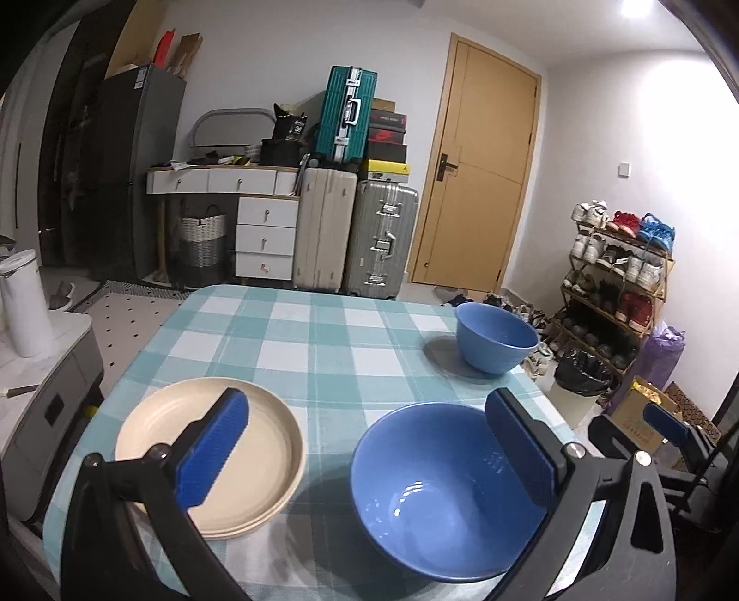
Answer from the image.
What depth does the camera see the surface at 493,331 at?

54.8 centimetres

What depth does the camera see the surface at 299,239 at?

155.6 centimetres

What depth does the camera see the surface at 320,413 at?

34.0 centimetres

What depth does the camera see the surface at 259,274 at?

161.9 centimetres

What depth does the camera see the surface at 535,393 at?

44.2 centimetres

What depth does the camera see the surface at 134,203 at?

121.9 centimetres

